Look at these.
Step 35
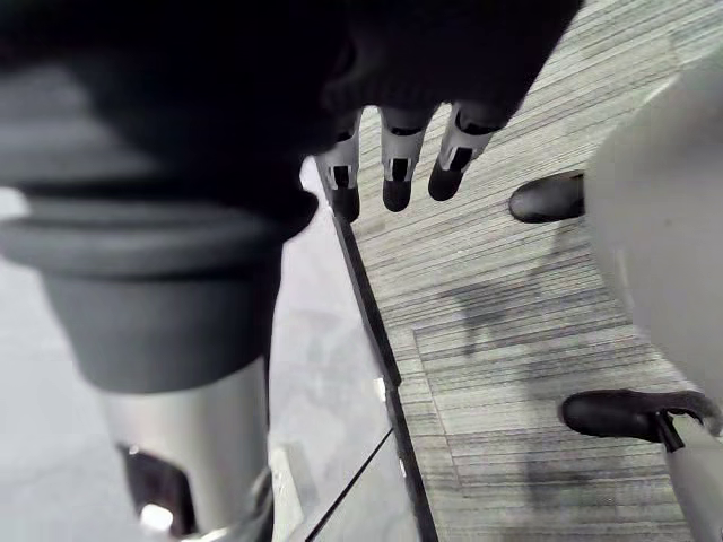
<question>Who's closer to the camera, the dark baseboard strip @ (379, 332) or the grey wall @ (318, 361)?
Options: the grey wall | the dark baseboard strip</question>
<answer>the grey wall</answer>
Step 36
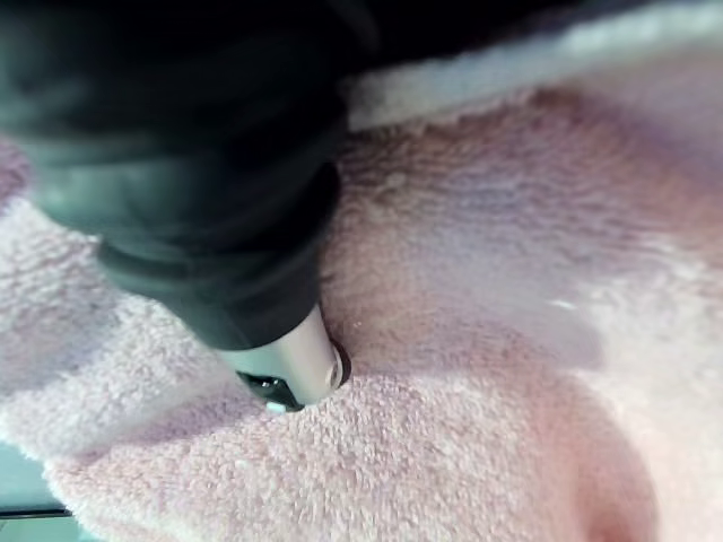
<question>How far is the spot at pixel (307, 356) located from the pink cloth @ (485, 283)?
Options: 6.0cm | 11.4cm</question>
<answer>6.0cm</answer>
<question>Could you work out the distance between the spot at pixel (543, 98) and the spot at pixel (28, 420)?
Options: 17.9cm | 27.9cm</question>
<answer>17.9cm</answer>
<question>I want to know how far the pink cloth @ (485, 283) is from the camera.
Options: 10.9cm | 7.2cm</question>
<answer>10.9cm</answer>
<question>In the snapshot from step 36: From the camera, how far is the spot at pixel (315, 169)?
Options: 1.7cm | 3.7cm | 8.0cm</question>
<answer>8.0cm</answer>
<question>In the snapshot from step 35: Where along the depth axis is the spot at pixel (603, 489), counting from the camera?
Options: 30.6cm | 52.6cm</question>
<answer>52.6cm</answer>
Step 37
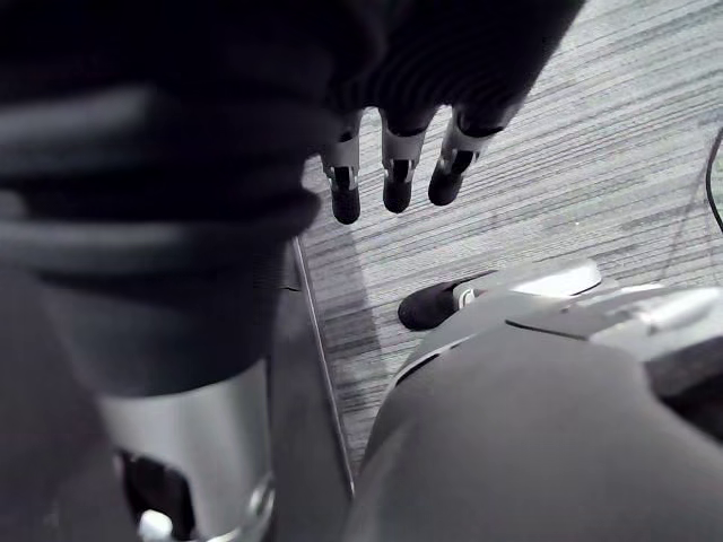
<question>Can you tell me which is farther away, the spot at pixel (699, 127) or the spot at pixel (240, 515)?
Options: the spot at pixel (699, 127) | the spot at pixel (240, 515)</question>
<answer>the spot at pixel (699, 127)</answer>
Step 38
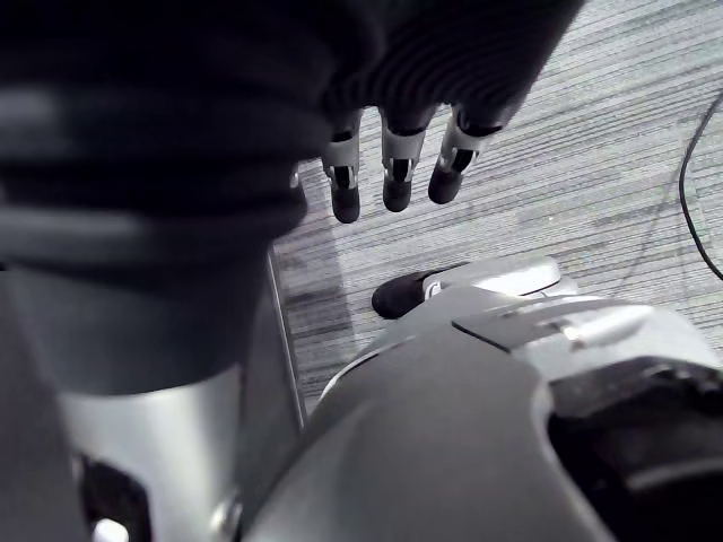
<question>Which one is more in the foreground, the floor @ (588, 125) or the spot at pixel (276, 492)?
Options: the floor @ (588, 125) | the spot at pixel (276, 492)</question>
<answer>the spot at pixel (276, 492)</answer>
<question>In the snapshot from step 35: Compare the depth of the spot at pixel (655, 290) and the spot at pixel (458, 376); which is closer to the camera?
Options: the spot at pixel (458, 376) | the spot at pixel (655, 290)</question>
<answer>the spot at pixel (655, 290)</answer>
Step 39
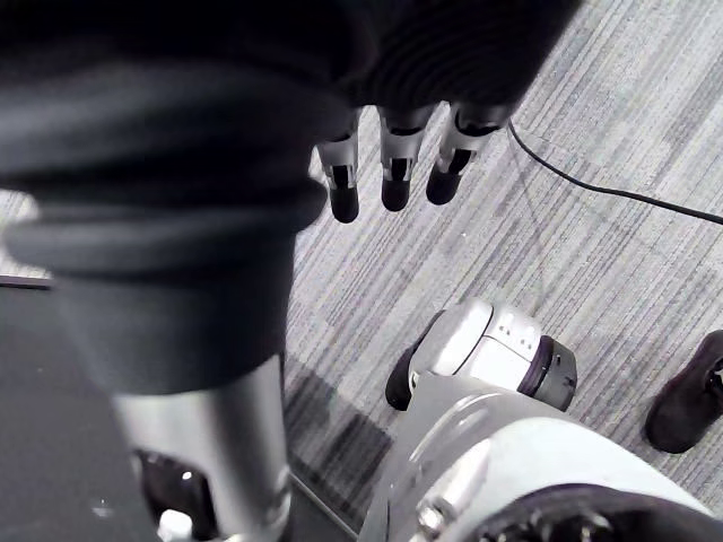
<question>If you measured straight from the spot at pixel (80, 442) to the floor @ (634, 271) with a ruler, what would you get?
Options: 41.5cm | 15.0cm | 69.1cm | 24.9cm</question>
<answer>69.1cm</answer>
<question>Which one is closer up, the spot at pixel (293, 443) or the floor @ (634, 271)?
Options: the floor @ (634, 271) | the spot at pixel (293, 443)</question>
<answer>the floor @ (634, 271)</answer>
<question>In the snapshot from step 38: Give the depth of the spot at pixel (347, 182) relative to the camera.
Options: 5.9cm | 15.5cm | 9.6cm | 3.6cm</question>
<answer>15.5cm</answer>
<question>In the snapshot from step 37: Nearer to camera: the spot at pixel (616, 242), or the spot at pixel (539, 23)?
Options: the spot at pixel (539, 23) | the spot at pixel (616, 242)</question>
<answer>the spot at pixel (539, 23)</answer>
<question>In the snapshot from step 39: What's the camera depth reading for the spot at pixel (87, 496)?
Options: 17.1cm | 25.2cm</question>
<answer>25.2cm</answer>
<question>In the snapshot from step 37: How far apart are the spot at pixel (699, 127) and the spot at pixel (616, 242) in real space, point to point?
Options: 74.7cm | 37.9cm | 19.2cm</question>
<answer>19.2cm</answer>
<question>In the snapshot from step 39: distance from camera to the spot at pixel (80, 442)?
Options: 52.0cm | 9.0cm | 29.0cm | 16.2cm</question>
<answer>29.0cm</answer>
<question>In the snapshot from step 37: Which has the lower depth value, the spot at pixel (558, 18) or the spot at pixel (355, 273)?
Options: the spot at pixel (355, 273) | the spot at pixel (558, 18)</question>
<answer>the spot at pixel (558, 18)</answer>
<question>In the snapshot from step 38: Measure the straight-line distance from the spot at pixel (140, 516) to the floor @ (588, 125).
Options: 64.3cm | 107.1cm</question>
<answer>64.3cm</answer>
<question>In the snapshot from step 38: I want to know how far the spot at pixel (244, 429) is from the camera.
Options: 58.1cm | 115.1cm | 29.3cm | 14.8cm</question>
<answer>29.3cm</answer>
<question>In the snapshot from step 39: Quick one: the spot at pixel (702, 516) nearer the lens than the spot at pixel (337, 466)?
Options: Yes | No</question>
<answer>Yes</answer>
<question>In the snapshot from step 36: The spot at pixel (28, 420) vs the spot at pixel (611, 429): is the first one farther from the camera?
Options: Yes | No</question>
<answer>No</answer>
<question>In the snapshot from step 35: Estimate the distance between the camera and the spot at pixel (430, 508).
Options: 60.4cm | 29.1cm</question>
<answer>60.4cm</answer>
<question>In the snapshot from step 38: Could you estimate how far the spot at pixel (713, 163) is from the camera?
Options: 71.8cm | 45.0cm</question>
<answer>45.0cm</answer>
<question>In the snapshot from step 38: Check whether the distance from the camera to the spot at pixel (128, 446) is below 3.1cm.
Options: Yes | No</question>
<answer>No</answer>
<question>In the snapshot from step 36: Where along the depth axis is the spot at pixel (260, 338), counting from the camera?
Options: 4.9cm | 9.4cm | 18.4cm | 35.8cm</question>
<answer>9.4cm</answer>
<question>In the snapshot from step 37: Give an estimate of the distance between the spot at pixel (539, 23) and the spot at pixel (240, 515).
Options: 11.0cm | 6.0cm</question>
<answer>11.0cm</answer>
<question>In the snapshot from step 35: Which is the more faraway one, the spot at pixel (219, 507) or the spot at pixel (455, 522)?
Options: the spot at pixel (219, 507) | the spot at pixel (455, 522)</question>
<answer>the spot at pixel (455, 522)</answer>
